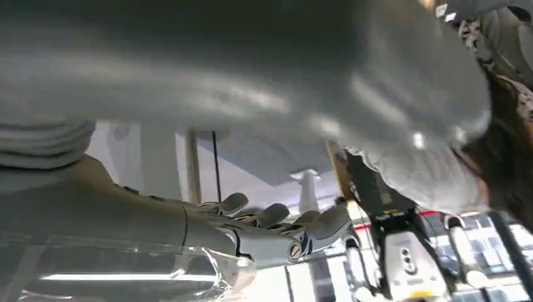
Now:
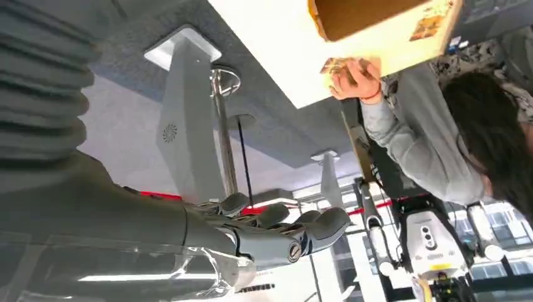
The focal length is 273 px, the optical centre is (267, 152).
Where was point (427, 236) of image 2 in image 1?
[407, 260]
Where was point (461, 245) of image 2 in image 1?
[443, 270]
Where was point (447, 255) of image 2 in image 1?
[428, 280]
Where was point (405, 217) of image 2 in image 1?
[384, 237]
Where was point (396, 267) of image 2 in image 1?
[374, 294]
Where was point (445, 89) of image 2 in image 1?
hidden
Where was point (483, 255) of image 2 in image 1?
[465, 282]
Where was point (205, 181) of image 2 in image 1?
[159, 186]
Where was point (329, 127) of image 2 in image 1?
[309, 143]
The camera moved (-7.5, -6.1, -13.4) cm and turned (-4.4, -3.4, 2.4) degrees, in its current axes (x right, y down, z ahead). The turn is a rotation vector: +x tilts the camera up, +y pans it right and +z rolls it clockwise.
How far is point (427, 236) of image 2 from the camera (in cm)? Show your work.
Same point in image 1: (407, 260)
Lens distortion: small
Without the rotation = (407, 260) rotated by (4.4, 3.4, -2.4) degrees = (428, 233)
Parallax in y = 233 - 236 = -3 px, too small to triangulate
Estimated depth ≈ 165.5 cm
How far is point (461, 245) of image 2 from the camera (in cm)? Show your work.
Same point in image 1: (443, 270)
Lens distortion: small
Without the rotation = (443, 270) rotated by (4.4, 3.4, -2.4) degrees = (466, 242)
Parallax in x = 466 - 461 = 5 px, too small to triangulate
Estimated depth ≈ 160.8 cm
